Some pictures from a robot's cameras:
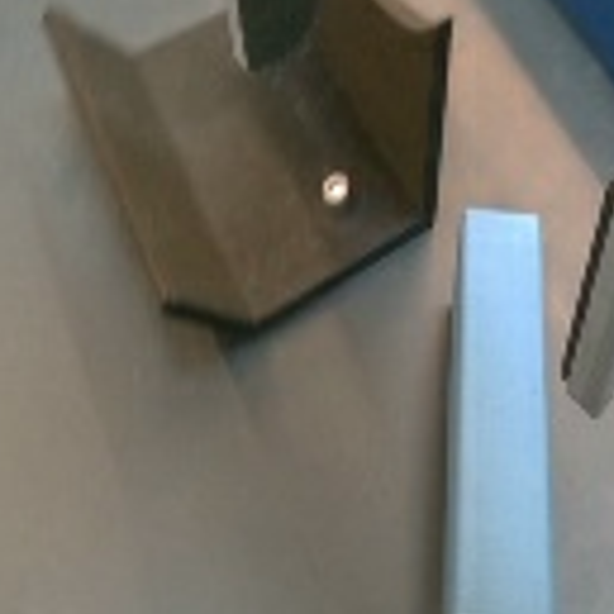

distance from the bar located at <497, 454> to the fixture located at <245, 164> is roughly 14 cm
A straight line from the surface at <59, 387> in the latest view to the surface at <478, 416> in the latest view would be 15 cm long.
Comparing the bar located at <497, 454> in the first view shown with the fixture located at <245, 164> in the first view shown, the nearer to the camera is the bar.
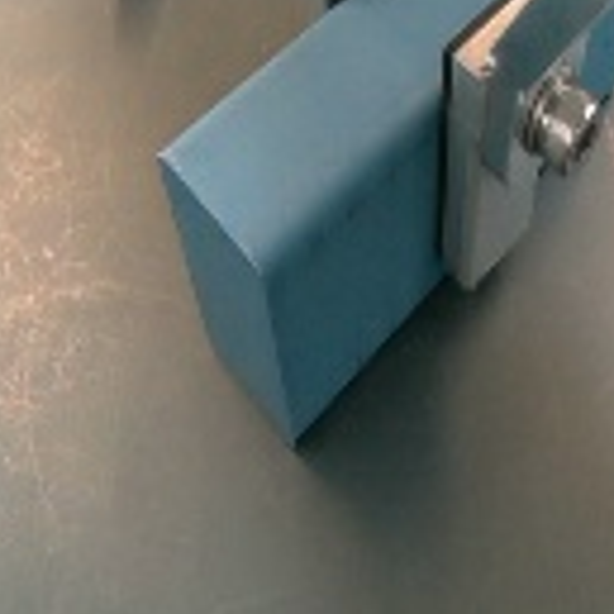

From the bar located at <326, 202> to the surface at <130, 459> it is 5 cm.
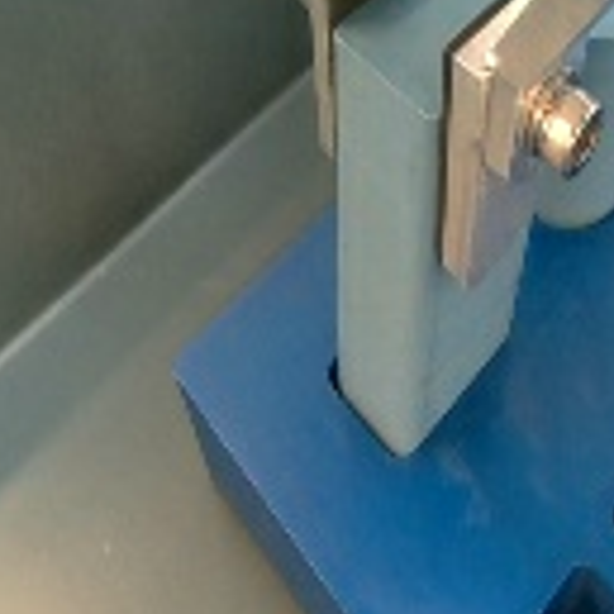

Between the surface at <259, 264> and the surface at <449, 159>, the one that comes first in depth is the surface at <449, 159>.
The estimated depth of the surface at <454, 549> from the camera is 16 cm.
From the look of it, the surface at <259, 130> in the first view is 30 cm from the camera.
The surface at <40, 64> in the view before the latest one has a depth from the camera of 19 cm.
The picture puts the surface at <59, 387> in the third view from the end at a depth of 26 cm.
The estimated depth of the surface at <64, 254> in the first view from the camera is 29 cm.
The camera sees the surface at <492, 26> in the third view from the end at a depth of 33 cm.
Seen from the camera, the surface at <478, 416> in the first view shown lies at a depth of 20 cm.
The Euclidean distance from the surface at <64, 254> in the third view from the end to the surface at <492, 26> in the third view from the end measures 20 cm.
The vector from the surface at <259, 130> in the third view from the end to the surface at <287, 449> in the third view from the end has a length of 10 cm.
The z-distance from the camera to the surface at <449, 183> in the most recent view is 13 cm.
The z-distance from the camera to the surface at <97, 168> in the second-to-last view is 17 cm.
